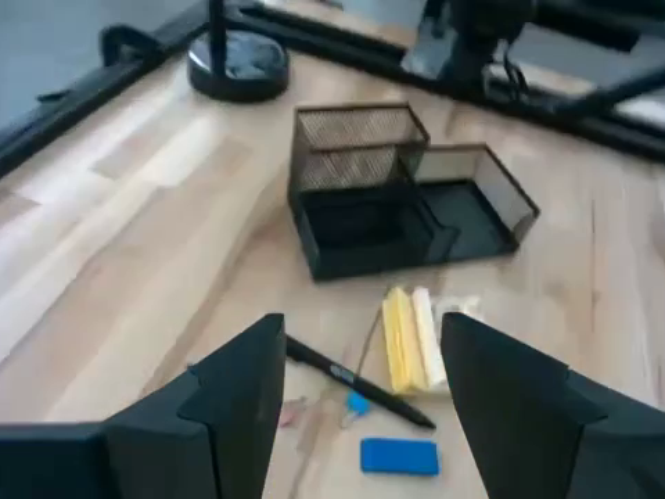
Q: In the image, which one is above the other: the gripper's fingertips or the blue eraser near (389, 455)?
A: In the image, the gripper's fingertips are above the blue eraser near (389, 455).
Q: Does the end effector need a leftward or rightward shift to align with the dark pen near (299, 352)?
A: For the dark pen near (299, 352), it's left.
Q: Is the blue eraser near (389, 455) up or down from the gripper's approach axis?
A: It's down.
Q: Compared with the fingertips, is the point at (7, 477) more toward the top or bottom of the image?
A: The point at (7, 477) is nearer the bottom of the image than the fingertips.
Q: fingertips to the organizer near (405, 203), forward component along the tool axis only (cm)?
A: Roughly 34.2 centimetres.
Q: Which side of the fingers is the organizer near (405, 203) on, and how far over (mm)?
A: 70 millimetres to the right, more or less.
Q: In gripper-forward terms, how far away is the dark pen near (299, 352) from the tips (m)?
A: 0.185 metres more.
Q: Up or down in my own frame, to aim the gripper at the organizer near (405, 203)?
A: Shift down.
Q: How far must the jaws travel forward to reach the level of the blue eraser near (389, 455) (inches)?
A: 5.1 inches along the approach axis.
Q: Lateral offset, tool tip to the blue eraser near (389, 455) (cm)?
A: Probably 3.2 centimetres to the right.
